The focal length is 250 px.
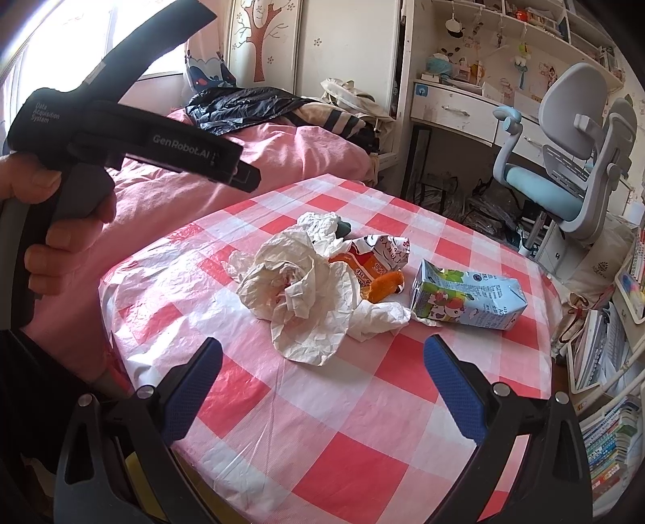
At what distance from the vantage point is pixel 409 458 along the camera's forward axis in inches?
4.88

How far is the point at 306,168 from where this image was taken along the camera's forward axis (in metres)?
0.532

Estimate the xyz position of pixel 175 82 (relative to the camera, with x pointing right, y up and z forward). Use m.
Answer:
(-0.911, 1.167, 0.998)

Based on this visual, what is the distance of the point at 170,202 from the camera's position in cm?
32.9

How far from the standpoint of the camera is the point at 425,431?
0.460ft

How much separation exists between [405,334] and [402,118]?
3.457 feet

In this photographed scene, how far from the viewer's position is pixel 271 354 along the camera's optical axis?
0.189m

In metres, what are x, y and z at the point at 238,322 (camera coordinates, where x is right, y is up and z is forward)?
(-0.075, -0.046, 0.210)

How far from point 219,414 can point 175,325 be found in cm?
9.6

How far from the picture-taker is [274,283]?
7.96 inches

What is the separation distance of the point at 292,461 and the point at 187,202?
0.379 meters

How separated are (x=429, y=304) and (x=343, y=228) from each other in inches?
5.80

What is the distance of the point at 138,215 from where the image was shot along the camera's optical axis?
0.948 feet

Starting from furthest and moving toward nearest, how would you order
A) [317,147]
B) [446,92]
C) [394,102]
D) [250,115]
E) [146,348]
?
[394,102] → [446,92] → [250,115] → [317,147] → [146,348]

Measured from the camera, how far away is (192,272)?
0.833 ft

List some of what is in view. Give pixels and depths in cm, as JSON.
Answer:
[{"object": "crushed blue drink carton", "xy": [467, 300], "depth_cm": 20.0}, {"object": "printed wrapper", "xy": [379, 252], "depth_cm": 28.4}, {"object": "black trash bag", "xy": [242, 107], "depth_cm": 72.0}]

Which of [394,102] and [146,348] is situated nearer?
[146,348]

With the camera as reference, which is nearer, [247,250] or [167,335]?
[167,335]
